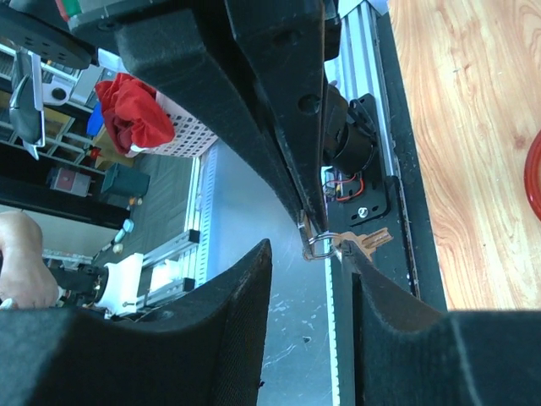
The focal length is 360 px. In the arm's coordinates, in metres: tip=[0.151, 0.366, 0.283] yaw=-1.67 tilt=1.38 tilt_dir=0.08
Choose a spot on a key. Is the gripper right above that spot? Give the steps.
Key: at (369, 241)
Spot straight below the gripper: (516, 316)
Error right in the image ≈ 0.002 m
Error up in the image ≈ 0.013 m
Image right, in the arm's axes = (cos(yaw), sin(yaw)) = (cos(-1.67), sin(-1.67)) = (-0.099, -0.995)
Image up, in the arm's axes = (-sin(yaw), cos(yaw)) = (0.995, -0.099)
Move = error right * image right + error up * image up = 0.002 * (-0.099, -0.995) + 0.013 * (0.995, -0.099) = (0.013, -0.003) m
Goal = tip + move = (0.151, 0.366) + (0.013, -0.003) = (0.164, 0.363) m
Distance to move = sqrt(0.013^2 + (-0.003)^2) = 0.013 m
Lined up (within 0.02 m)? 0.013 < 0.02, so yes
